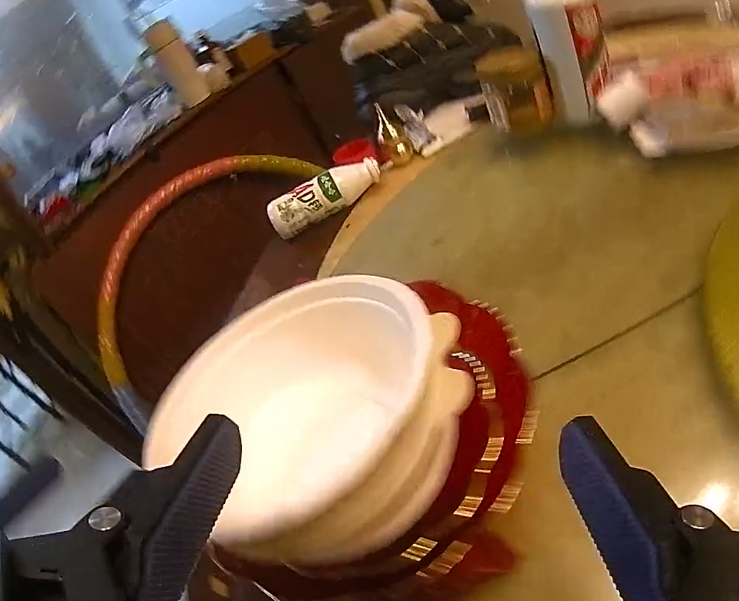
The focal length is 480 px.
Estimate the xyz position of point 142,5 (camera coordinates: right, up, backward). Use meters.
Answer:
(-0.655, 0.823, -1.036)

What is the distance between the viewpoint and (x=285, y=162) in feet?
3.956

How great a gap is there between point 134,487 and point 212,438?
0.075 ft

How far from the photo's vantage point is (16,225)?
889 mm

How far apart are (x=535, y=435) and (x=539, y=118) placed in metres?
0.336

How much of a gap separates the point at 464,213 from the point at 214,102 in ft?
3.173

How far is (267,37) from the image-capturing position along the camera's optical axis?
1218mm

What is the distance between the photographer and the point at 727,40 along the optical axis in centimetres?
49.8

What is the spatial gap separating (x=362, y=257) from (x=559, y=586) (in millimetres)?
328

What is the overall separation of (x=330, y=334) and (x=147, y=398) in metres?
1.015

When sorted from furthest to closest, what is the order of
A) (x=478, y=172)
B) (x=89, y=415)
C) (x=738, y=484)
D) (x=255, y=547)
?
(x=89, y=415), (x=478, y=172), (x=738, y=484), (x=255, y=547)

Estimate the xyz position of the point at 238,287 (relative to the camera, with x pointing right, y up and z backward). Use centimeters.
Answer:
(-35.2, 3.5, -124.2)

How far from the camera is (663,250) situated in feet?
1.064

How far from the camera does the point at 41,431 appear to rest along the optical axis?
198.8 cm

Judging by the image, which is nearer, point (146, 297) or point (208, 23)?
point (146, 297)

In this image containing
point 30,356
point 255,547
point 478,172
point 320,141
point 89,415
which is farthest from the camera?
point 320,141

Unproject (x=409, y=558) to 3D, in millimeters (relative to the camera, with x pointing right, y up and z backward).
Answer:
(16, -111, -183)

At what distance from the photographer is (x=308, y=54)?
1.302 metres

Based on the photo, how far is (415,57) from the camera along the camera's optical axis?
0.597 metres

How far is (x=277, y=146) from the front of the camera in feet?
4.265

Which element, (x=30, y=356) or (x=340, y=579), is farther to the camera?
(x=30, y=356)

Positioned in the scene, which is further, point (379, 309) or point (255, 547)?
point (379, 309)

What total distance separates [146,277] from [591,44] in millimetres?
1049
